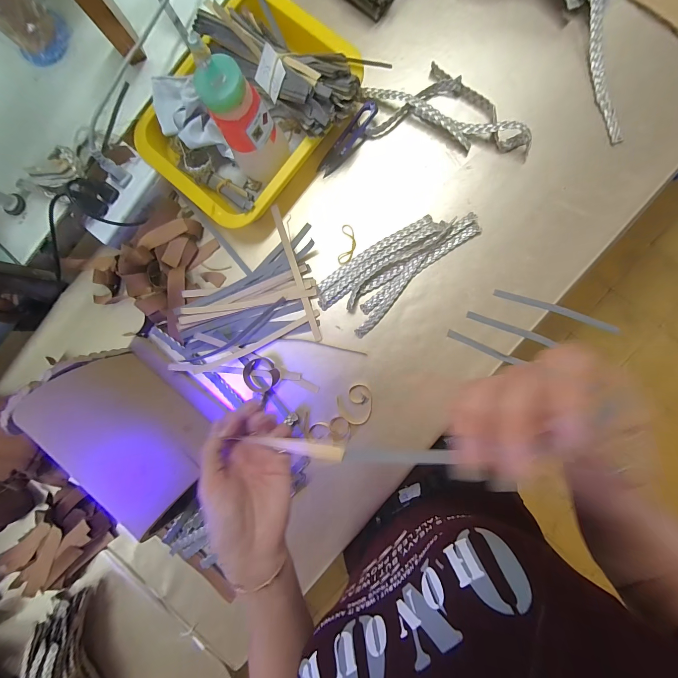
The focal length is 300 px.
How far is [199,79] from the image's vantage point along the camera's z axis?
26.2cm

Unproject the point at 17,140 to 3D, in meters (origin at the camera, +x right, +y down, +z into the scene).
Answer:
(-0.403, -0.249, 0.371)

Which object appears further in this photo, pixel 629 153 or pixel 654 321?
pixel 654 321

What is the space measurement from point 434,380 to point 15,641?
700 mm

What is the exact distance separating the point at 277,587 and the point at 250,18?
0.597 metres

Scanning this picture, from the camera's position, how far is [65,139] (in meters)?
0.378

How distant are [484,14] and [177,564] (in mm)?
816

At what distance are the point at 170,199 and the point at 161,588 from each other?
525mm

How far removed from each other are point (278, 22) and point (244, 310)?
35.1 cm

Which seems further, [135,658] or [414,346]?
[135,658]

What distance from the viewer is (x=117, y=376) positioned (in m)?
0.376

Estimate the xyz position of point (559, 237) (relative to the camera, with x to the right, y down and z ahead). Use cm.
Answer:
(26.4, -12.2, 35.5)

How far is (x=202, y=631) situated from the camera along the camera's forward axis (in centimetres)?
40.3

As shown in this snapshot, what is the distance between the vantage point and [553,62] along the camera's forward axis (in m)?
0.352

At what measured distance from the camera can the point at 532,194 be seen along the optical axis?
35.7 centimetres

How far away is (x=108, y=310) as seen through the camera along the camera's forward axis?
418 millimetres

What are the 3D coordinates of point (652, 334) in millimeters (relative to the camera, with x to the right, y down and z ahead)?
(1032, -14, 973)

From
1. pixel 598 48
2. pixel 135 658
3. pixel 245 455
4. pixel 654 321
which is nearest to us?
pixel 245 455

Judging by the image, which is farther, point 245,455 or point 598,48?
point 598,48

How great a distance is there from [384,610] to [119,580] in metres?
0.428

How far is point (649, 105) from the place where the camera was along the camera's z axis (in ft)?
1.107

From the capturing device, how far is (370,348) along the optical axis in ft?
1.248

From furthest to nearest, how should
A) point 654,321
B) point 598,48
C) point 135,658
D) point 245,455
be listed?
point 654,321
point 135,658
point 598,48
point 245,455
